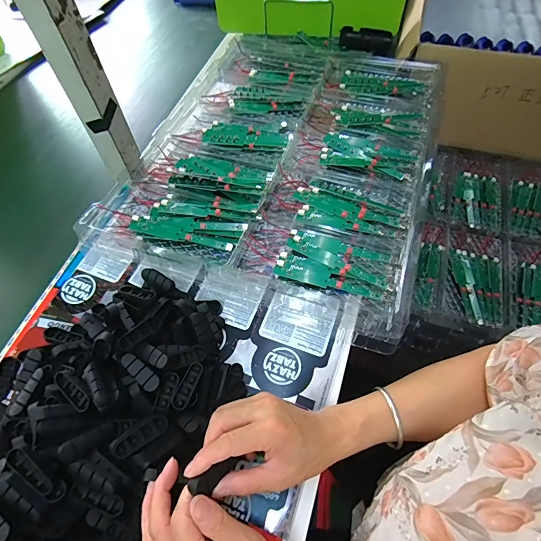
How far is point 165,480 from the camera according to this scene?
29.4cm

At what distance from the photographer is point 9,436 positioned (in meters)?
0.337

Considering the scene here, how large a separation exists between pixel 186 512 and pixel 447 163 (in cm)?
78.5

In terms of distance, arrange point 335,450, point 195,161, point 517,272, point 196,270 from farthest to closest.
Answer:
1. point 517,272
2. point 195,161
3. point 196,270
4. point 335,450

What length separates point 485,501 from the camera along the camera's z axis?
0.210 m

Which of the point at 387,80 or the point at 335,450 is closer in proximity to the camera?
the point at 335,450

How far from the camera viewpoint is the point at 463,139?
0.822m

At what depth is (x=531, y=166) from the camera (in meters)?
0.712

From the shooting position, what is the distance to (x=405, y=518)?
24.8cm

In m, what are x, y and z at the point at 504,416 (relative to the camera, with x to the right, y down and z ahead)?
(0.159, 0.099, 0.236)

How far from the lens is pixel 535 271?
0.601 metres

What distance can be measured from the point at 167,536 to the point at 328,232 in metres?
0.361

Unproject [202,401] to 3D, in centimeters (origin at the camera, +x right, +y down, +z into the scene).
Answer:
(-7.1, 13.8, 36.6)

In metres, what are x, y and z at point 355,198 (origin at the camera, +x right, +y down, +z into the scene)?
(0.123, -0.104, 0.505)

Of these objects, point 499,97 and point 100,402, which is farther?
point 499,97

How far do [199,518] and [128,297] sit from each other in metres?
0.237

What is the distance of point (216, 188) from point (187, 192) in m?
0.042

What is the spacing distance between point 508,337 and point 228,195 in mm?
383

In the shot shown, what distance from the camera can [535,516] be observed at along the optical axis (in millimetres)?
187

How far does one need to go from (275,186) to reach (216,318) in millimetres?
226

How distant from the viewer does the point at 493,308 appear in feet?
1.889

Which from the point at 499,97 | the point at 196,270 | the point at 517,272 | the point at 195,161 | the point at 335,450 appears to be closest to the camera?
the point at 335,450

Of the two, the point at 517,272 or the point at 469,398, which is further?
the point at 517,272
